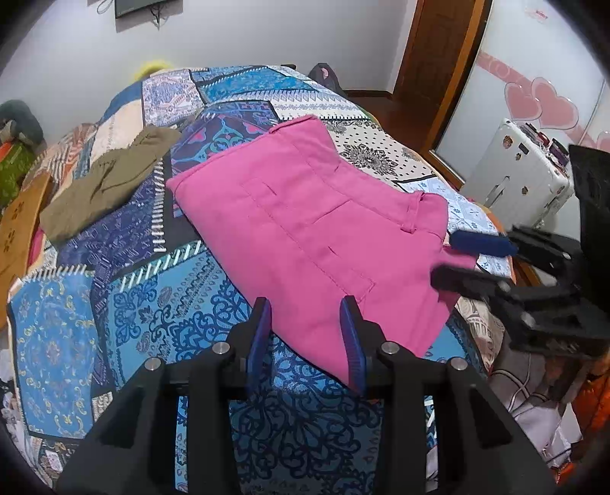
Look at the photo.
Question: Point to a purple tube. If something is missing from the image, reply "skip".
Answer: skip

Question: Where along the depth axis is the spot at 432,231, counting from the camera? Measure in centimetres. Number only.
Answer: 14.8

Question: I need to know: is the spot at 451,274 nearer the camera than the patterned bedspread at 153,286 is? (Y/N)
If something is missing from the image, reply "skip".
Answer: Y.

